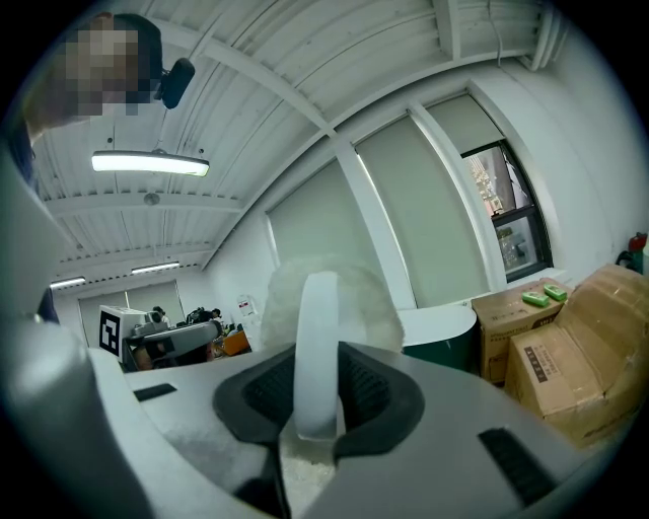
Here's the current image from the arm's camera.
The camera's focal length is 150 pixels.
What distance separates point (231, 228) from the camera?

264 centimetres from the camera.

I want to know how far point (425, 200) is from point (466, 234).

Around 51 centimetres.

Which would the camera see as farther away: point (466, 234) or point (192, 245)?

That would be point (192, 245).

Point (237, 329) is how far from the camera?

Maybe 306 centimetres.

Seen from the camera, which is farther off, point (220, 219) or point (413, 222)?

I'd go with point (220, 219).

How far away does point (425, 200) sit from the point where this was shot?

Point (425, 200) sits about 127 centimetres away.

